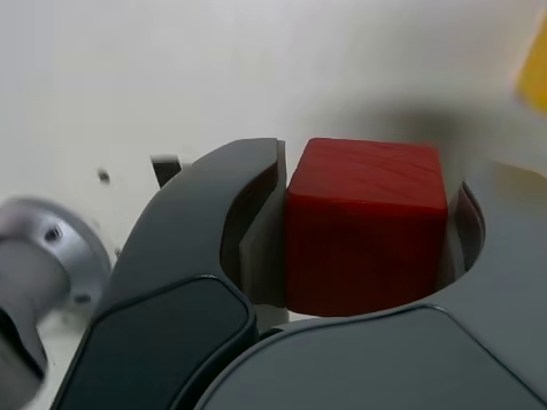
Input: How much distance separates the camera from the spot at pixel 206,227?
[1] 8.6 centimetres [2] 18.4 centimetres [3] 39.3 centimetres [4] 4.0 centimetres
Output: [1]
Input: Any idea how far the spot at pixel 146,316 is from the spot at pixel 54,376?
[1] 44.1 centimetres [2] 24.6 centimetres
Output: [1]
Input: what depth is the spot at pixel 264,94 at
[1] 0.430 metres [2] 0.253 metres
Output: [2]
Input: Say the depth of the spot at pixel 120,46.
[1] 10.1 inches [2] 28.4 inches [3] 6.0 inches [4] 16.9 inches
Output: [1]
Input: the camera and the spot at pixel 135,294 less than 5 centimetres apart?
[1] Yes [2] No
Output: [2]
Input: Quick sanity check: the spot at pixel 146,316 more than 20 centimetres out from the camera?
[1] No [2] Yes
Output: [1]
